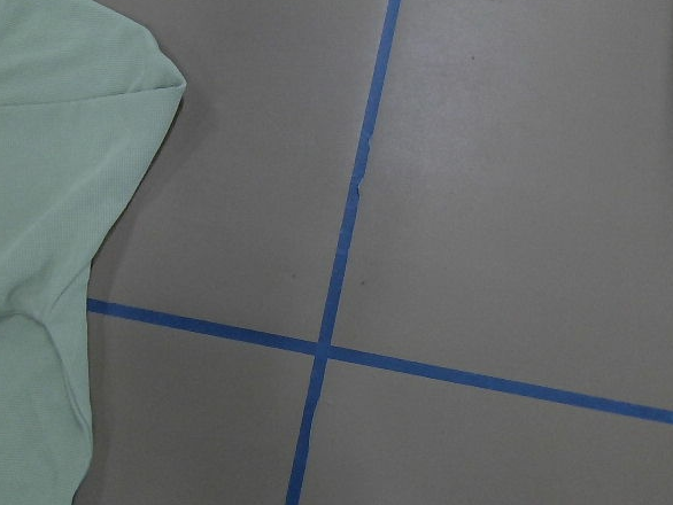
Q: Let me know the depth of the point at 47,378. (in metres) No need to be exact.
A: About 0.40 metres.
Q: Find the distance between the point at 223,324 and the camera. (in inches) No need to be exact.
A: The point at 223,324 sits about 16 inches away.
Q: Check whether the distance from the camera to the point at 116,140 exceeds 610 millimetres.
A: No
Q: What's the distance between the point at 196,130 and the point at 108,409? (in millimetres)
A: They're about 226 millimetres apart.
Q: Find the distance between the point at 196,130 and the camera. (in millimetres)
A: 432 millimetres from the camera.
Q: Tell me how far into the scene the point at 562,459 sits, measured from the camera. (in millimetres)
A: 401 millimetres, roughly.
